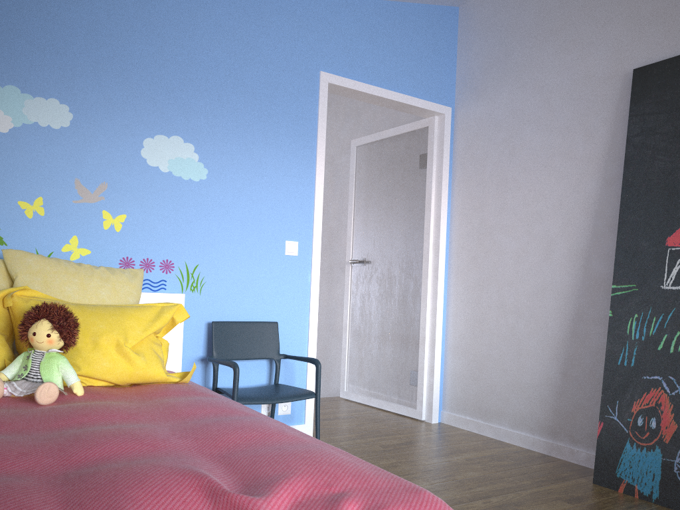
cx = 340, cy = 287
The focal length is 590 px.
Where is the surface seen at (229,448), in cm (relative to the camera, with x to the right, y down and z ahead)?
(-27, 39, 144)

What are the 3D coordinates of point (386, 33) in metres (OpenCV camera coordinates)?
(0.29, -1.59, 3.68)

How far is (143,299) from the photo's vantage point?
111 inches

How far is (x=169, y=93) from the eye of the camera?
2947 mm

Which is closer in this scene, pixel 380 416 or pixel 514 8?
pixel 514 8

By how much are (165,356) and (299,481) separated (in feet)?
4.38

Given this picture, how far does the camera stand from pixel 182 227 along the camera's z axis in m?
3.00

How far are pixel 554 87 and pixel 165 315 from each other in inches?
97.5

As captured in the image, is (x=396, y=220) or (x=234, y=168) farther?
(x=396, y=220)

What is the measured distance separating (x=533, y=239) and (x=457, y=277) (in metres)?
0.64

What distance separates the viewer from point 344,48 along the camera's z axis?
11.5ft

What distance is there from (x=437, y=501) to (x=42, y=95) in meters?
2.46

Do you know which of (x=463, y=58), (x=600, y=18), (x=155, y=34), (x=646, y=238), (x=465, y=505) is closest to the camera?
(x=465, y=505)

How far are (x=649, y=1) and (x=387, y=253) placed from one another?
219 centimetres

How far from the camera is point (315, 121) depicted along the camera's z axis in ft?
11.2

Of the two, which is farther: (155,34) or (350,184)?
(350,184)

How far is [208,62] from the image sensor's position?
120 inches

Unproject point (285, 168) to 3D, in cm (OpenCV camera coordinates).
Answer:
(-30, -67, 331)

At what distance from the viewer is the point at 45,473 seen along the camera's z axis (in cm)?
122

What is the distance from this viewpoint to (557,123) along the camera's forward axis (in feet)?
10.8

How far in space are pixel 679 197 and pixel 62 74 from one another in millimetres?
2838

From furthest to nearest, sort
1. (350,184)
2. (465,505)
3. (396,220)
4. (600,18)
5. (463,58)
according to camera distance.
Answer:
(350,184) > (396,220) > (463,58) > (600,18) > (465,505)

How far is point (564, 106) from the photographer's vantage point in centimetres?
326
